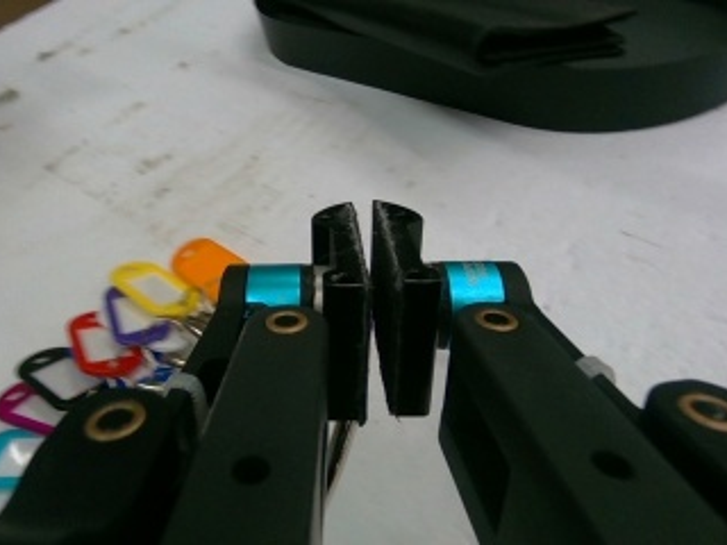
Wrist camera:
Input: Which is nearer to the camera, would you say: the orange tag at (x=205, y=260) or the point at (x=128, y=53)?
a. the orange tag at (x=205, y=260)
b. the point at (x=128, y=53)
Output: a
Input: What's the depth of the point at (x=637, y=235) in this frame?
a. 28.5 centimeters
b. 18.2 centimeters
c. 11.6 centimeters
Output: b
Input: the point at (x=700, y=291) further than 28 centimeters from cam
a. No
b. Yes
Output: a
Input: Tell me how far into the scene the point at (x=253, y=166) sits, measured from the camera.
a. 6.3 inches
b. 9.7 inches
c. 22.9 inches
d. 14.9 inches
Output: b
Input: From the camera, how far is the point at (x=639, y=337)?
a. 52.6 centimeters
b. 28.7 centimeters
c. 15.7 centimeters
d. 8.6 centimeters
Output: c
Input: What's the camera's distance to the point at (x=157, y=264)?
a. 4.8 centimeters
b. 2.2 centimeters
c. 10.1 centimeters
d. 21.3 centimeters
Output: d
